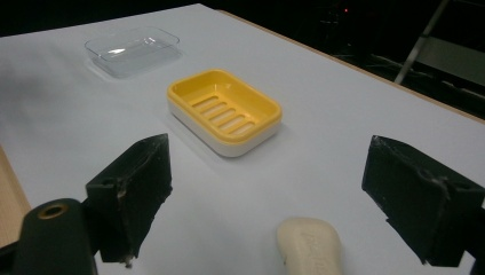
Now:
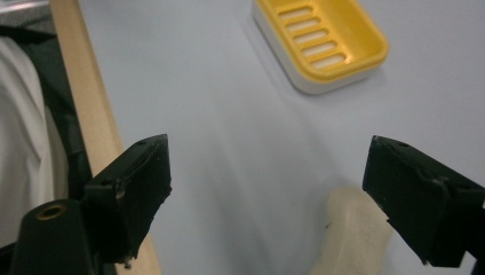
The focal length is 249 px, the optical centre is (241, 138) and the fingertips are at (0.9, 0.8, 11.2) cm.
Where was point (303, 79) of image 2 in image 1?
[225, 145]
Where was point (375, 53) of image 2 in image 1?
[273, 112]
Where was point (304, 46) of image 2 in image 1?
[219, 123]
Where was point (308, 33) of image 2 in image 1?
[220, 114]
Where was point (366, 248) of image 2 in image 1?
[322, 265]
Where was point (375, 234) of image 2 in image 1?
[325, 250]
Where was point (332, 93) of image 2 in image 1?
[253, 152]
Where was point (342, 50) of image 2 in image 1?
[250, 119]
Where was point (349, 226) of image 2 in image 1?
[300, 250]
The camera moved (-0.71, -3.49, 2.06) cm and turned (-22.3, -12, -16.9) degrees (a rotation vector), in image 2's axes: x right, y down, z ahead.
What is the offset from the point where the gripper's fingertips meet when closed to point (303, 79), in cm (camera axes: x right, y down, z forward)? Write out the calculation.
In image 1: (225, 145)
Lens distortion: small
Corrected for the turn = (225, 145) rotated by (22.3, 12, 16.9) degrees = (292, 47)
Parallax in y = 47 - 79 = -32 px
Pixels from centre = 47 - 138 = -91 px
Depth = (focal length * move down - pixels from centre * move ahead) / parallax = (249 * (-3.49) - (-91) * 2.06) / (-32) = (-869.01 - (-187.46)) / (-32) = -681.55 / (-32) = 21.3 cm
Right of the camera = (x - centre x) * depth / focal length = (303 - 241) * 21.3 / 249 = 5.3 cm
Down from the camera = (y - centre y) * depth / focal length = (79 - 138) * 21.3 / 249 = -5.0 cm
Offset = (right, down, depth) - fingertips = (5.3, -5.0, 21.3) - (0.9, 0.8, 11.2) = (4.4, -5.8, 10.1) cm
Between the fingers? no
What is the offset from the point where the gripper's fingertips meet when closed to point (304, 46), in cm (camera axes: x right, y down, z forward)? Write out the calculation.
In image 1: (219, 123)
Lens distortion: small
Corrected for the turn = (219, 123) rotated by (22.3, 12, 16.9) degrees = (293, 20)
Parallax in y = 20 - 46 = -26 px
Pixels from centre = 20 - 138 = -118 px
Depth = (focal length * move down - pixels from centre * move ahead) / parallax = (249 * (-3.49) - (-118) * 2.06) / (-26) = (-869.01 - (-243.08)) / (-26) = -625.93 / (-26) = 24.1 cm
Right of the camera = (x - centre x) * depth / focal length = (304 - 241) * 24.1 / 249 = 6.1 cm
Down from the camera = (y - centre y) * depth / focal length = (46 - 138) * 24.1 / 249 = -8.9 cm
Offset = (right, down, depth) - fingertips = (6.1, -8.9, 24.1) - (0.9, 0.8, 11.2) = (5.2, -9.7, 12.9) cm
Between the fingers? no
